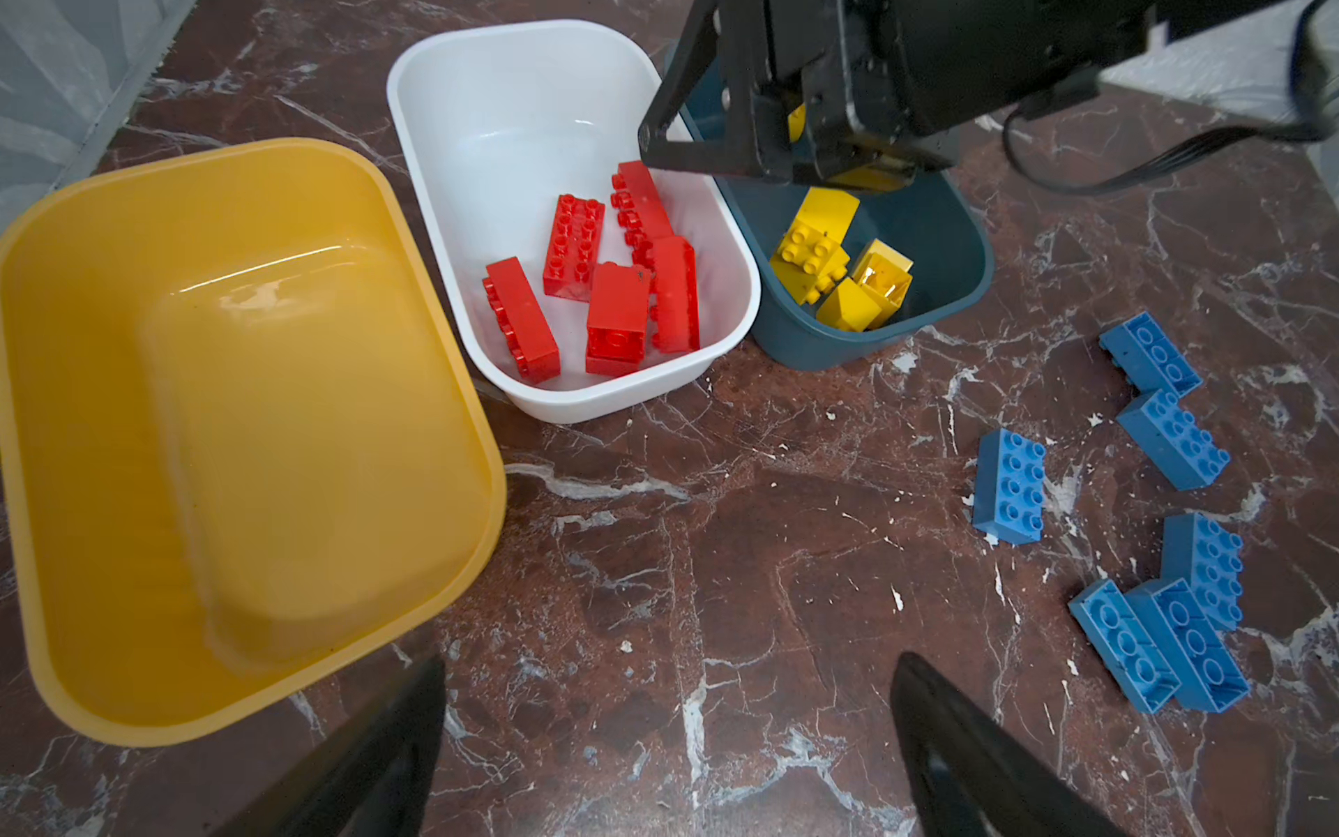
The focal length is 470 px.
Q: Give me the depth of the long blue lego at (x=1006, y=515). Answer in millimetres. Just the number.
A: 291
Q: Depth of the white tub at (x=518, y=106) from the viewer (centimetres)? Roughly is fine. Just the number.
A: 34
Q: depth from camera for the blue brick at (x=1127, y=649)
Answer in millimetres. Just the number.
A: 290
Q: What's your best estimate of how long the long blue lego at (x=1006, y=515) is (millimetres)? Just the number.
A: 67
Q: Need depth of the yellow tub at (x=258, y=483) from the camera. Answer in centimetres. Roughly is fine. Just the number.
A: 24
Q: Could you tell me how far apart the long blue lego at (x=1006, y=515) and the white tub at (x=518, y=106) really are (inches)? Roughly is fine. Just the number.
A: 16
